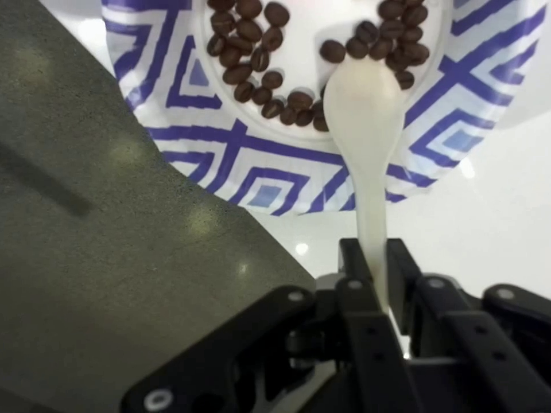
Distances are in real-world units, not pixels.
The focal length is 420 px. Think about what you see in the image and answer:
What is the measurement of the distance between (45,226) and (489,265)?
1.410 meters

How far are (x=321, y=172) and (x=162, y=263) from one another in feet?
4.524

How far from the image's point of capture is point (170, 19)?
168mm

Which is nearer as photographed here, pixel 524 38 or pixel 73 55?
pixel 524 38

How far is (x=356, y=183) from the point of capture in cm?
17.1

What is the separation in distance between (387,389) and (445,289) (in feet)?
0.178

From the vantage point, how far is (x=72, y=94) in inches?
43.79

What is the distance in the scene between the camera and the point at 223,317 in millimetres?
1698

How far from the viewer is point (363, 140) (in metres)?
0.175

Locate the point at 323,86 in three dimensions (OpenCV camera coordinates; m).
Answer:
(0.023, -0.056, 0.197)

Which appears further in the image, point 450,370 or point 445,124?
point 445,124

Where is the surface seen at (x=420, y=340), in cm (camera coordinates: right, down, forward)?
(4.4, 4.0, 12.4)

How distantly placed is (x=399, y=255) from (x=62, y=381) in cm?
219.0

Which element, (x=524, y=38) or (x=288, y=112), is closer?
(x=524, y=38)

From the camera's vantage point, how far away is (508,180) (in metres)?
0.239

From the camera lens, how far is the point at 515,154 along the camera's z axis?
0.751 ft

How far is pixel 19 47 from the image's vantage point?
1.037 m
